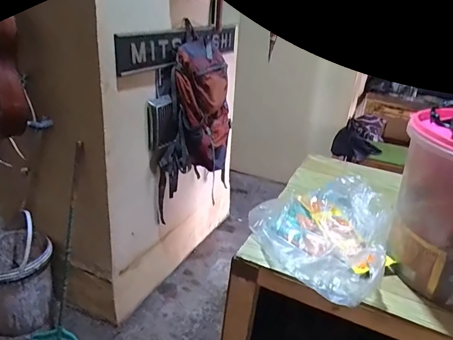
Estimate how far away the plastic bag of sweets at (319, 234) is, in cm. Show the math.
Opposite edges: (248, 224), (390, 224)
Real size ≈ 24.1 cm
Size in pixels = 390 - 248 = 142 px
Focal length ≈ 370 px
Depth = focal length × real size / size in pixels = 370 × 24.1 / 142 = 62.8 cm
